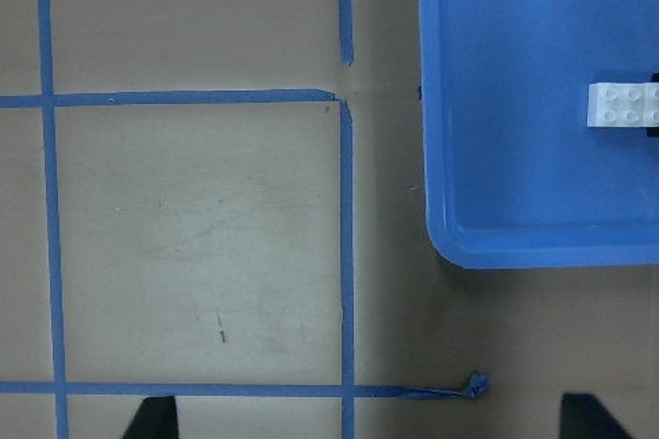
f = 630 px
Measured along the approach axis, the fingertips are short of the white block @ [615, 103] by 31 centimetres.
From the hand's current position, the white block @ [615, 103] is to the right.
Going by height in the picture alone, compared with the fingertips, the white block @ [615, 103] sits higher.
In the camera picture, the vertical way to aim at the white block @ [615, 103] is up.
